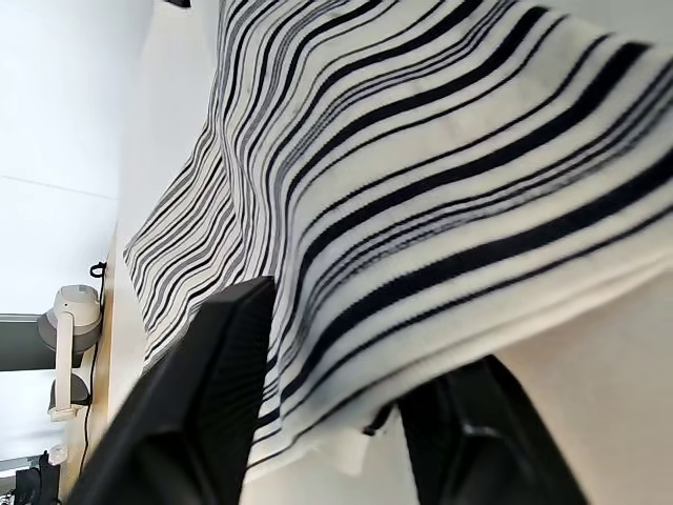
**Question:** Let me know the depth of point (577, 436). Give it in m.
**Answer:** I'd estimate 0.069 m.

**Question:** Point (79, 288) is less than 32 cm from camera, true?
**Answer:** No

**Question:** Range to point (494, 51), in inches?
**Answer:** It's roughly 3.2 in from the lens.

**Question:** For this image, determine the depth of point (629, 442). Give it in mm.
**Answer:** Somewhere near 63 mm.

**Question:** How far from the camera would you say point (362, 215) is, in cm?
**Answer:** Around 8.5 cm.

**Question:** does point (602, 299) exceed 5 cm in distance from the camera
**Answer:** Yes

